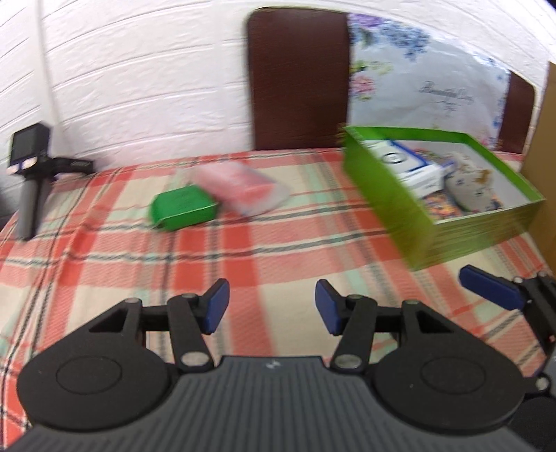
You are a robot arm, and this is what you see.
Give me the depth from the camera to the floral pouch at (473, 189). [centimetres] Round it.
25 centimetres.
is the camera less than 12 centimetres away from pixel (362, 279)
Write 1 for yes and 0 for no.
0
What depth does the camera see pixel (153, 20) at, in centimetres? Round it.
27 centimetres.
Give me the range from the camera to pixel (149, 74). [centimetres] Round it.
33 centimetres.
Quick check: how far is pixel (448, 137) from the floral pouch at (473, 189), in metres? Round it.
0.17 metres.
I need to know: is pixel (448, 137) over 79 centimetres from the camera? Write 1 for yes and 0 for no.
0
